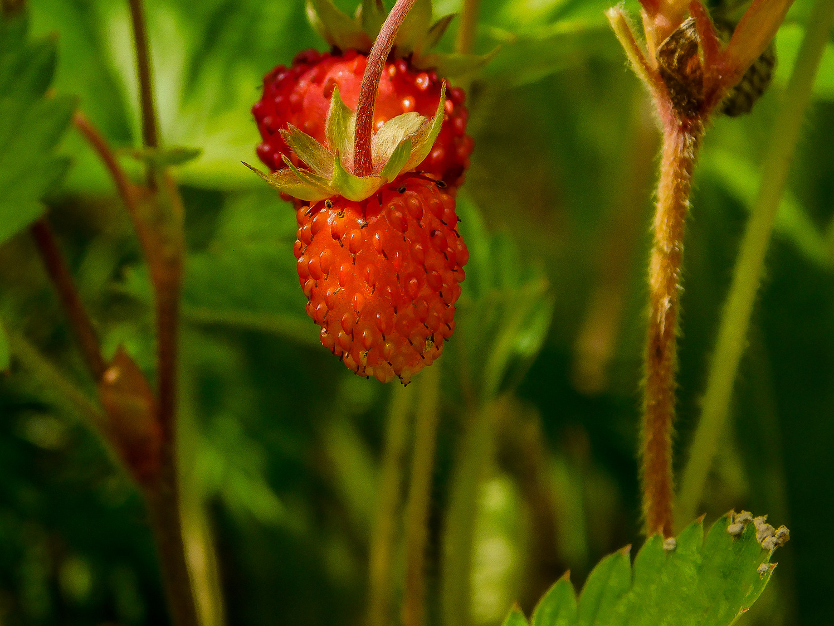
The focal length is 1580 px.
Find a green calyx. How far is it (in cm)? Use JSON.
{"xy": [336, 160], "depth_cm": 9.3}
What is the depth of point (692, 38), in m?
0.095
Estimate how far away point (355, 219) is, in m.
0.094
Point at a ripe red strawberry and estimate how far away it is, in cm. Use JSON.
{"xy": [346, 72], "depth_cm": 10.1}
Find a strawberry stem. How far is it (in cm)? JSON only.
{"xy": [664, 324], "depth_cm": 10.2}
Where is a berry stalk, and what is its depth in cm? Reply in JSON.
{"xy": [769, 202], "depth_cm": 11.2}
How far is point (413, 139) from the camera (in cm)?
9.5
